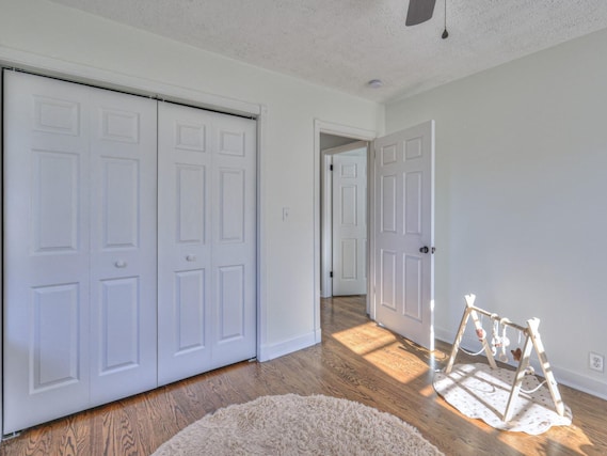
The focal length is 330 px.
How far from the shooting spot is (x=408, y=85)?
309cm

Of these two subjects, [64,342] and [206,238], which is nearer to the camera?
[64,342]

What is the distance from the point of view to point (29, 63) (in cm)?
184

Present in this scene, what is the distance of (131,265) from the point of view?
221 centimetres

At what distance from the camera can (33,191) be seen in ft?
6.24

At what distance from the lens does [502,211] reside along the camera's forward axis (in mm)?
2621

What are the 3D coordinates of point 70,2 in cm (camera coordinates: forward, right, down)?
(191, -132, -128)

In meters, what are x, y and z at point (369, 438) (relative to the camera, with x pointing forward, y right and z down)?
(1.73, 0.36, 1.12)

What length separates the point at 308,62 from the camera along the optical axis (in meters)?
2.60

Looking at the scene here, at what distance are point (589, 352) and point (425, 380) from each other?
1119 mm

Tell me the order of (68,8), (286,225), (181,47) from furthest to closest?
(286,225), (181,47), (68,8)

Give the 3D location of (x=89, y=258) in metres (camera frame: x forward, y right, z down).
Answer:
(2.06, -1.32, 0.19)

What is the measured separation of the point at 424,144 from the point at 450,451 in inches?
88.8

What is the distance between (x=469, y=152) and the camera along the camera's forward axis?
2.86 m

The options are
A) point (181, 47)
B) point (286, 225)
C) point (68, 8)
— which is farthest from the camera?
point (286, 225)

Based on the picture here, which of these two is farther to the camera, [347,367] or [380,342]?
[380,342]

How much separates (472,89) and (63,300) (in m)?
3.46

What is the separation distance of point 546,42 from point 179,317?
10.8 ft

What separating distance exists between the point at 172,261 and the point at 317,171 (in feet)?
4.89

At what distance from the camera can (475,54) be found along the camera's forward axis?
2452 mm

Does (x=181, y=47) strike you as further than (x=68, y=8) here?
Yes

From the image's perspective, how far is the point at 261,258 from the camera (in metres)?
2.73

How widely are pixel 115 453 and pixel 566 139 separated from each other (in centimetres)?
339
